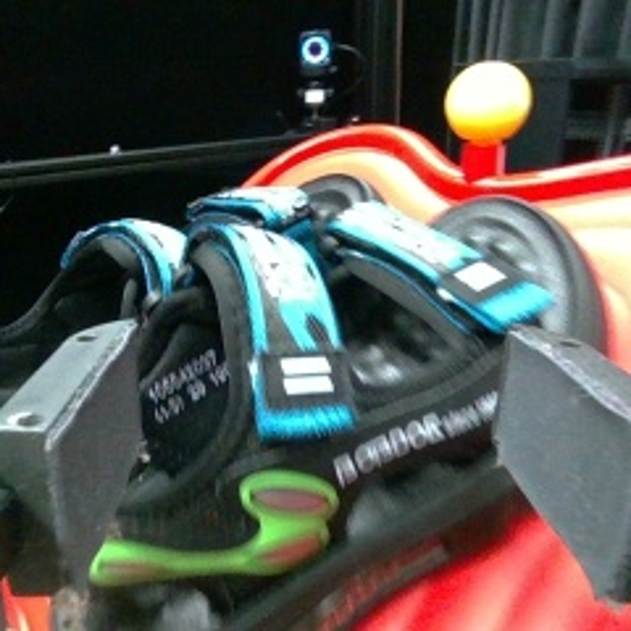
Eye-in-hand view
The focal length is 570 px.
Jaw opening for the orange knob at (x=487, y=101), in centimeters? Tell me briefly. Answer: The width of the orange knob at (x=487, y=101) is 3.4 cm.
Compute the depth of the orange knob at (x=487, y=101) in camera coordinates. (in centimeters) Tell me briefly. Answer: The orange knob at (x=487, y=101) lies at roughly 23.2 cm from the camera.
